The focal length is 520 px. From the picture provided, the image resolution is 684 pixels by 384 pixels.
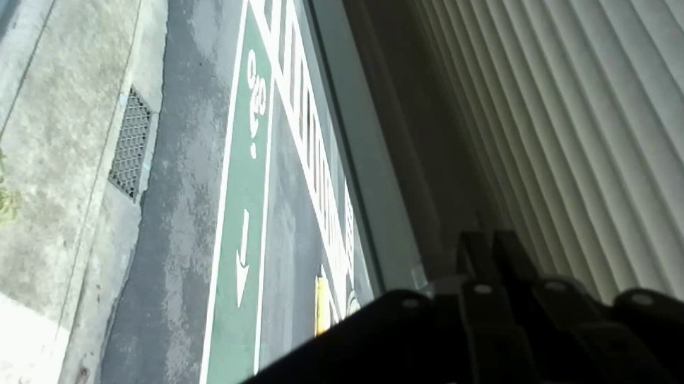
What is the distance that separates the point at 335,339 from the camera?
0.345ft

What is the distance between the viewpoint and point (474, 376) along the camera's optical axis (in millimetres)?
86

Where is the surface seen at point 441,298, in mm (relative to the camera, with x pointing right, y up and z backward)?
(25, -27, -130)

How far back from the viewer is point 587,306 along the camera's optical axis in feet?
0.375

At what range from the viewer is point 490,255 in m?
0.145

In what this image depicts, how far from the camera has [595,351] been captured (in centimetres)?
9.0

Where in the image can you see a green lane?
[246, 181]

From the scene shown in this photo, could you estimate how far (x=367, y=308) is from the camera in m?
0.117

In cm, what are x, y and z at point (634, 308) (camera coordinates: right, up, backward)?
(6.6, -2.6, -11.1)

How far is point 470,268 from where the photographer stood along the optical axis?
0.139m

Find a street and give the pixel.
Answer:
(170, 247)

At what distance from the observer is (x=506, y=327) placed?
10.1 centimetres
